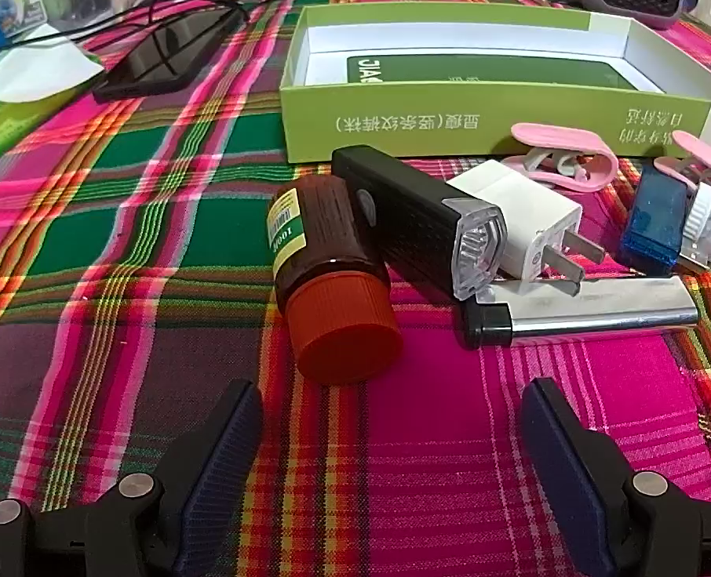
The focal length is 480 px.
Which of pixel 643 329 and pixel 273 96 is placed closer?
pixel 643 329

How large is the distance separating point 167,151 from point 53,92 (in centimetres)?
13.3

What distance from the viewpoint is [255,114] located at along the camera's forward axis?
9.40 inches

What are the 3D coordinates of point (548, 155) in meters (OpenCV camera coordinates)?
(0.078, -0.054, 0.181)

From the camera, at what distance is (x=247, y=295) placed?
0.497 feet

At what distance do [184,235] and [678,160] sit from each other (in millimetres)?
223

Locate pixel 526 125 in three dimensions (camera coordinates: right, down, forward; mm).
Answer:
(67, -64, 175)

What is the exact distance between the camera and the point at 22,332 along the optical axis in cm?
14.5

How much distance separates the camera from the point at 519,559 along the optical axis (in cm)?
9.2

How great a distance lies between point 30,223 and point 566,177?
0.240 metres

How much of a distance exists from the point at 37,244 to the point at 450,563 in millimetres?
197

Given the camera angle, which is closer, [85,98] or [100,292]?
[100,292]

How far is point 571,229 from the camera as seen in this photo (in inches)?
5.80

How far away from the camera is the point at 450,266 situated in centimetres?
12.5

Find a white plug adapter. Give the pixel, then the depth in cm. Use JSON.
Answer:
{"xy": [529, 225], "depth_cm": 13.7}

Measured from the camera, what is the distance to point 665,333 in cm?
13.0

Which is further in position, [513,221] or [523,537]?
[513,221]

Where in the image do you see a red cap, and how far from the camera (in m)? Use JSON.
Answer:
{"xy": [333, 272], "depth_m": 0.119}

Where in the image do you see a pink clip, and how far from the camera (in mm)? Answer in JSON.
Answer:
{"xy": [564, 150], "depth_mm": 174}

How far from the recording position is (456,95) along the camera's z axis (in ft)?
0.577

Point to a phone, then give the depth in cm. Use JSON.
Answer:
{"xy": [168, 52], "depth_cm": 30.6}

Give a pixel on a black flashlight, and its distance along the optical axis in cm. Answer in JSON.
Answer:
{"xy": [423, 221], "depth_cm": 12.9}

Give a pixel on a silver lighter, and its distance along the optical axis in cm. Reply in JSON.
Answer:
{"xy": [588, 315], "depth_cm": 12.8}
